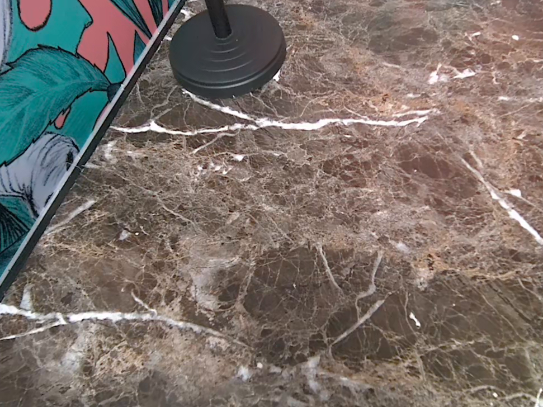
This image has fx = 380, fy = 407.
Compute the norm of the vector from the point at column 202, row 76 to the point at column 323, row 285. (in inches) 8.4 in
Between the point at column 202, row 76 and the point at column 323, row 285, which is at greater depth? The point at column 202, row 76
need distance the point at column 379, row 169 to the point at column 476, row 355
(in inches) 5.8 in
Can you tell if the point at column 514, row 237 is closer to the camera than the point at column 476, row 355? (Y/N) N
